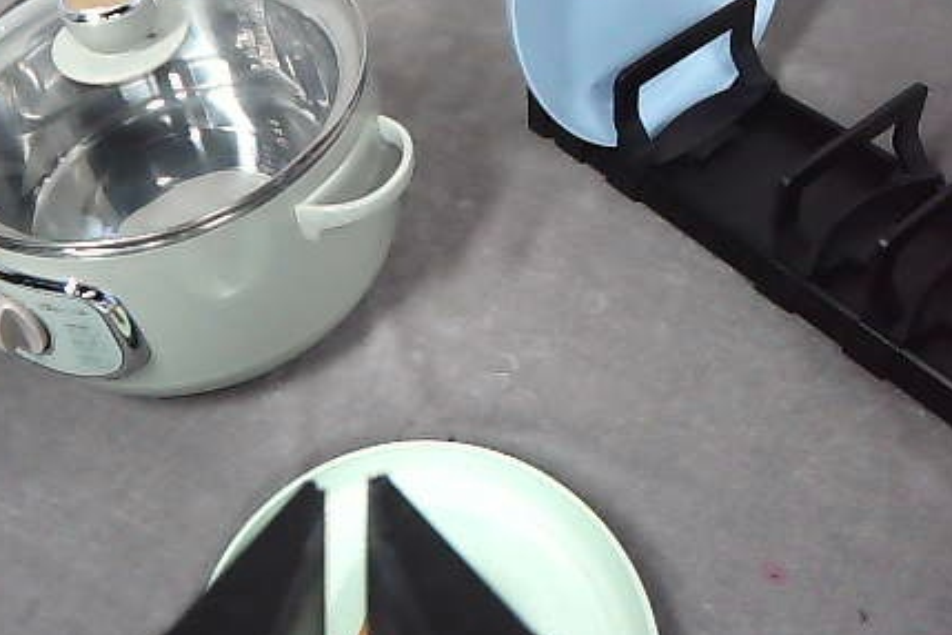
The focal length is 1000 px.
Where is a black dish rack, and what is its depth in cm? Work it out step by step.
Pixel: (879, 247)
Opposite edges: (772, 300), (924, 90)
Size in pixels = √((924 − 772)² + (300 − 90)²) = 259 px
Real size ≈ 13.1 cm
Depth = focal length × real size / size in pixels = 1000 × 13.1 / 259 = 50.6 cm
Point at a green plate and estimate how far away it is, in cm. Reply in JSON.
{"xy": [529, 536], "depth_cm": 46.9}
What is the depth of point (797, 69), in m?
0.646
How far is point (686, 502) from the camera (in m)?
0.476
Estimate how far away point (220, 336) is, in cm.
49.8
